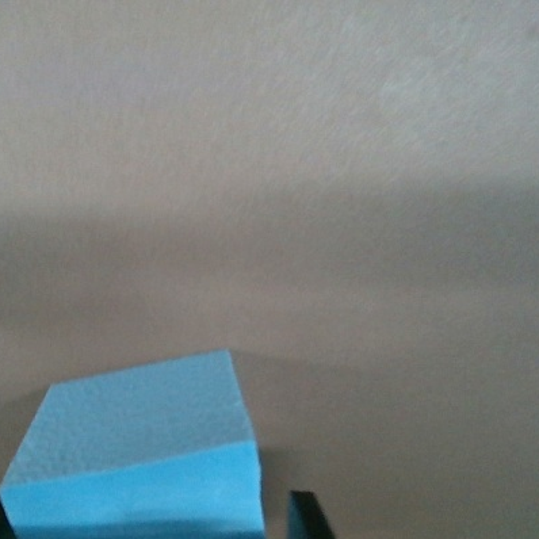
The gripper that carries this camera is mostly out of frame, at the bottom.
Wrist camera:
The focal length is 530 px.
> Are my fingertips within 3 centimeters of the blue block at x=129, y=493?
No.
